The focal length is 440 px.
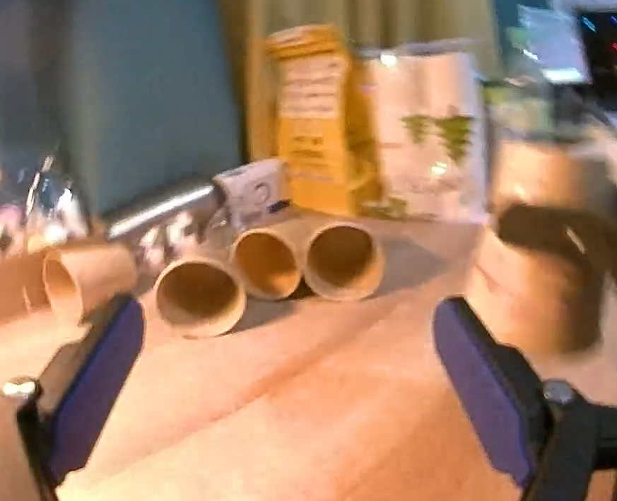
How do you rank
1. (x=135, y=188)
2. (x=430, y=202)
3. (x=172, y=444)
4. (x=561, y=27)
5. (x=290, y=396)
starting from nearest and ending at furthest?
1. (x=172, y=444)
2. (x=290, y=396)
3. (x=135, y=188)
4. (x=430, y=202)
5. (x=561, y=27)

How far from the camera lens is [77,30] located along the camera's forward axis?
32.7 centimetres

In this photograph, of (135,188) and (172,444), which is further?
(135,188)

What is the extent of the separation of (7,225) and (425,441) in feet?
1.31

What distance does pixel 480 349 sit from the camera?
0.09 m

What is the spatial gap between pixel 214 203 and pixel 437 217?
25.1 cm

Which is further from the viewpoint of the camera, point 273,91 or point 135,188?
point 273,91

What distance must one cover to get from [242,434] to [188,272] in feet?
0.46

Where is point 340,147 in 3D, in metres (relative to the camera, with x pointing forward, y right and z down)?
(0.454, 0.035, -0.110)

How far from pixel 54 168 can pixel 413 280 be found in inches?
14.28

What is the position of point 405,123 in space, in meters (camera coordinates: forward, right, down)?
(0.451, 0.107, -0.137)

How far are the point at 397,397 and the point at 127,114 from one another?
0.35 m

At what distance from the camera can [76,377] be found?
0.252ft

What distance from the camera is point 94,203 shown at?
39.1 centimetres

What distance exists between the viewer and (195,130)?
0.45 metres

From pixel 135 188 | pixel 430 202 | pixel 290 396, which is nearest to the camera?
pixel 290 396

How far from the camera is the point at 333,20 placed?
0.54 metres

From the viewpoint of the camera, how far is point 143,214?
40.0 cm

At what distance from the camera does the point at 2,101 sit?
316 millimetres

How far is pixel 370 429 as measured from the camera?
0.23 metres

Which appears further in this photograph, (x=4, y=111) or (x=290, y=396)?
(x=4, y=111)

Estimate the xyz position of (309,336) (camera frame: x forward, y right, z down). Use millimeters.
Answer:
(318, 1, 64)

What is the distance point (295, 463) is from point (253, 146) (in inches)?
15.05
